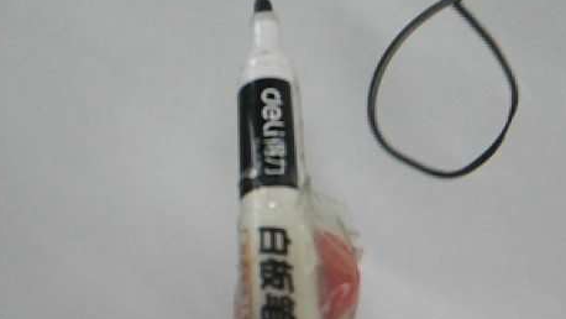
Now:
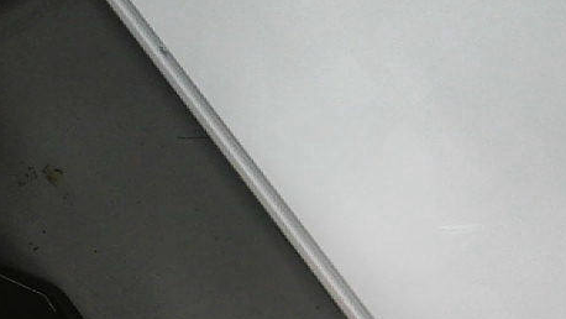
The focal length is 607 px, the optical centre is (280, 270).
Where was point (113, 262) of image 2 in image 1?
out of view
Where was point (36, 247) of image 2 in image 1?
out of view
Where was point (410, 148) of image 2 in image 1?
out of view
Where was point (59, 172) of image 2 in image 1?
out of view
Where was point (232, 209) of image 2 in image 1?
out of view
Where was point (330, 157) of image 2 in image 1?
out of view
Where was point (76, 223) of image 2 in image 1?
out of view
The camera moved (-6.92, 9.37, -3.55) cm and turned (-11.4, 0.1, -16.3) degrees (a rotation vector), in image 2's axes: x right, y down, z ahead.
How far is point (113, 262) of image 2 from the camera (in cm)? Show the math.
Same point in image 1: out of view, so can't triangulate
Depth ≈ 106.6 cm
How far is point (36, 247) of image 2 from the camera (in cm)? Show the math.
Same point in image 1: out of view, so can't triangulate
Depth ≈ 105.4 cm
